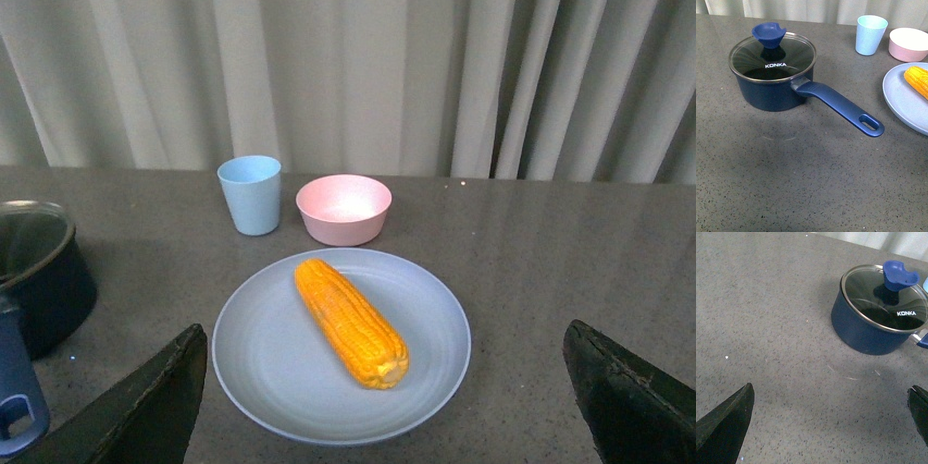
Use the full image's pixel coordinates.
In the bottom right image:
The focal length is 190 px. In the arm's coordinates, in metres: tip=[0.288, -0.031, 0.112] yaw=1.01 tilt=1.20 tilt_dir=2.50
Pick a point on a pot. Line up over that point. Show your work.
Pot: at (870, 325)
Spot straight below the gripper: (786, 456)
Error right in the picture ≈ 0.104 m
Error up in the picture ≈ 0.168 m
Picture right, in the arm's axes = (cos(yaw), sin(yaw)) = (cos(1.01), sin(1.01)) = (0.532, 0.847)
Picture up, in the arm's axes = (-sin(yaw), cos(yaw)) = (-0.847, 0.532)
Move = error right × picture right + error up × picture up = 0.104 × (0.532, 0.847) + 0.168 × (-0.847, 0.532) = (-0.087, 0.177) m
New position = tip + move = (0.288, -0.031) + (-0.087, 0.177) = (0.201, 0.146) m
Length of the move = √((-0.087)² + 0.177²) = 0.197 m
Lined up already (within 0.02 m)? 0.197 ≥ 0.02, so no
